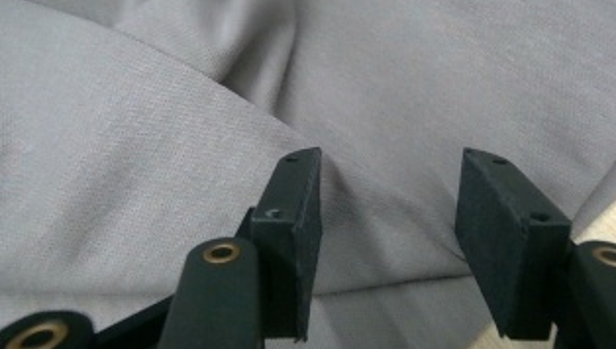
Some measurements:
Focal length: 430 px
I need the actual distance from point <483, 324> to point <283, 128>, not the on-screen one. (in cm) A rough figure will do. 6 centimetres
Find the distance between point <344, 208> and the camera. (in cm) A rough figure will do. 10 centimetres
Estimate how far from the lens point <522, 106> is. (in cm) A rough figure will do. 12 centimetres
